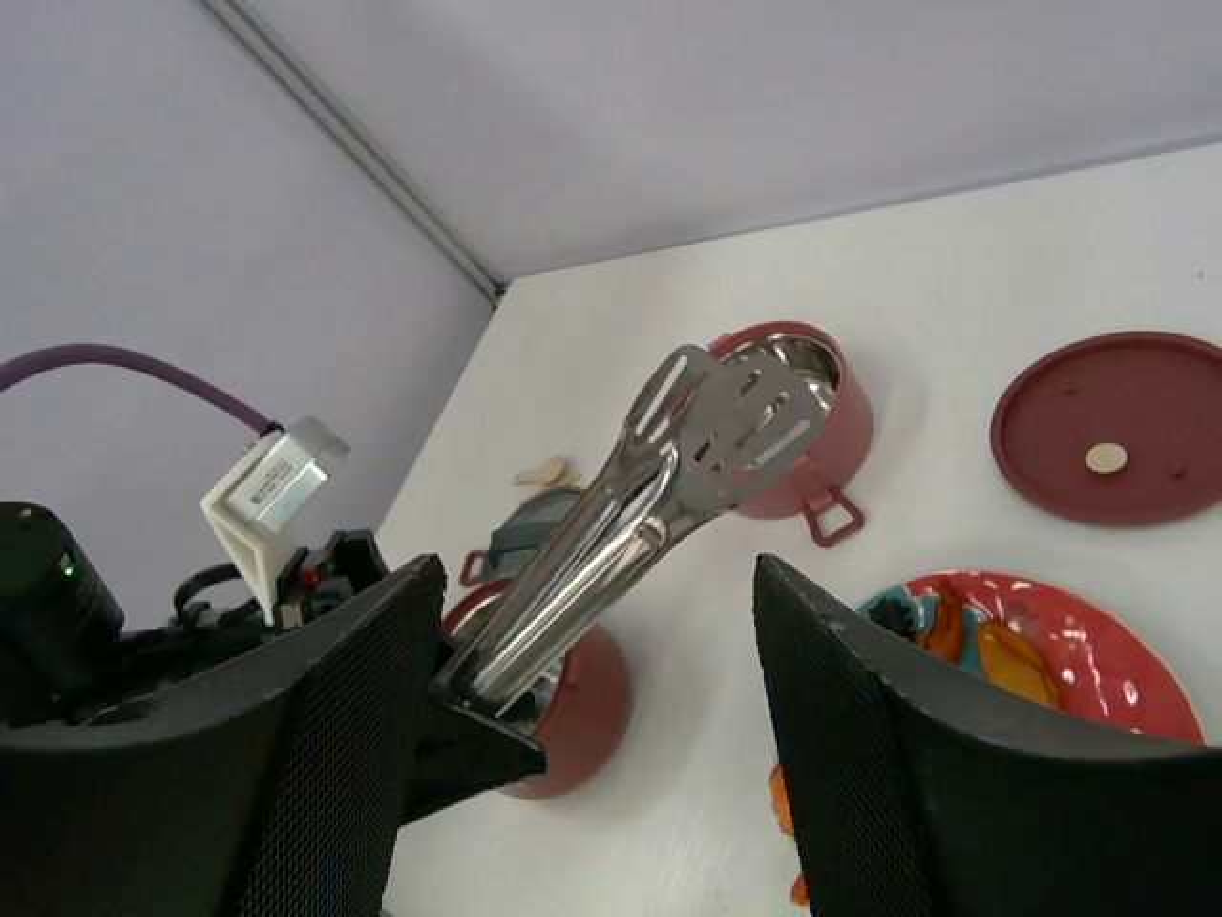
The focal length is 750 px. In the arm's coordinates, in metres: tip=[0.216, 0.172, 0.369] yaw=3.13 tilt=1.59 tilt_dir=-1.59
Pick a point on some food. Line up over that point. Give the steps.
Food: pixel (1012, 663)
Going straight down, the gripper lands at: (974, 896)
Offset right in the picture ~ 0.058 m
Offset up in the picture ~ 0.102 m
Picture right, in the arm's axes = (cos(yaw), sin(yaw)) = (cos(3.13), sin(3.13)) = (-1.000, 0.012)
Picture up, in the arm's axes = (-sin(yaw), cos(yaw)) = (-0.012, -1.000)
Move = offset right * picture right + offset up * picture up = 0.058 * (-1.000, 0.012) + 0.102 * (-0.012, -1.000) = (-0.059, -0.101) m
New position = tip + move = (0.216, 0.172) + (-0.059, -0.101) = (0.157, 0.071) m
Distance to move = sqrt((-0.059)**2 + (-0.101)**2) = 0.117 m
Lined up before the move (within 0.02 m)? 0.117 >= 0.02, so no
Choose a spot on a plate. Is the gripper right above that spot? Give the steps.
Plate: pixel (1114, 682)
Going straight down, the gripper lands at: (974, 896)
Offset right in the picture ~ 0.099 m
Offset up in the picture ~ 0.083 m
Picture right, in the arm's axes = (cos(yaw), sin(yaw)) = (cos(3.13), sin(3.13)) = (-1.000, 0.012)
Picture up, in the arm's axes = (-sin(yaw), cos(yaw)) = (-0.012, -1.000)
Move = offset right * picture right + offset up * picture up = 0.099 * (-1.000, 0.012) + 0.083 * (-0.012, -1.000) = (-0.100, -0.082) m
New position = tip + move = (0.216, 0.172) + (-0.100, -0.082) = (0.116, 0.090) m
Distance to move = sqrt((-0.100)**2 + (-0.082)**2) = 0.129 m
Lined up (within 0.02 m)? 0.129 >= 0.02, so no
